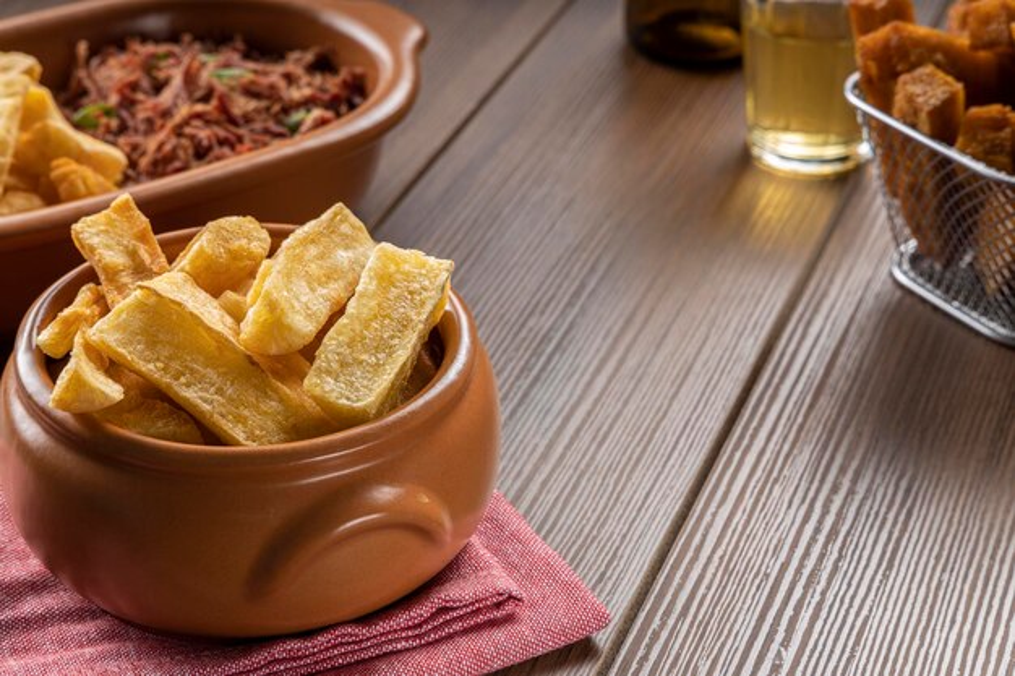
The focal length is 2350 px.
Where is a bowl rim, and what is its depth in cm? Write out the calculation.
Location: (240, 457)
Endpoints: (20, 396), (458, 399)
Size in pixels = √((458 - 20)² + (399 - 396)²) = 438 px
Actual size ≈ 12.5 cm
Depth = focal length · actual size / size in pixels = 2350 · 12.5 / 438 = 67.1 cm
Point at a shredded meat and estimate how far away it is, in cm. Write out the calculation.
Location: (203, 98)
Endpoints: (64, 104), (365, 91)
Size in pixels = √((365 - 64)² + (104 - 91)²) = 301 px
Actual size ≈ 12.6 cm
Depth = focal length · actual size / size in pixels = 2350 · 12.6 / 301 = 98.4 cm
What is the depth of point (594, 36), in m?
1.175
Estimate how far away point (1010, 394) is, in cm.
85.4
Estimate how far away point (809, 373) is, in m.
0.874
